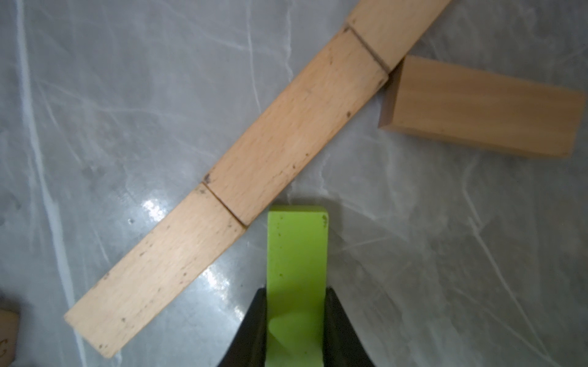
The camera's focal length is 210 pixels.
### what is distance of the point at (152, 272) to the camera
In cm, please.
Roughly 8.0 centimeters

### i need the depth for the point at (253, 142)
In cm, please.
Roughly 7.6 centimeters

### Looking at this photo, what's the depth of the point at (343, 65) (cm)?
Roughly 7.5 centimeters

### Estimate the camera's range to the point at (92, 220). In cm, please.
Roughly 9.2 centimeters

